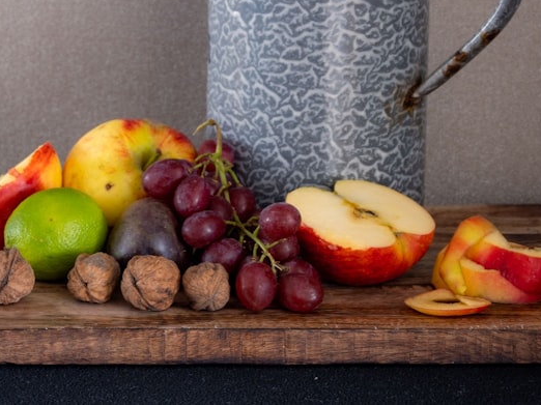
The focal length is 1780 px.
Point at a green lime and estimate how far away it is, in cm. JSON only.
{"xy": [56, 230], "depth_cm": 96.4}
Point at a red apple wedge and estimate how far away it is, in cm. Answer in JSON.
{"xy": [361, 231], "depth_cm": 96.6}
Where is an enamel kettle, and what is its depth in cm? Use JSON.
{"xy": [324, 5], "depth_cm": 100.7}
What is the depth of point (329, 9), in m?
1.01
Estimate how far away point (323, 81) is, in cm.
101.7
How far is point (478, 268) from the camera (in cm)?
95.8
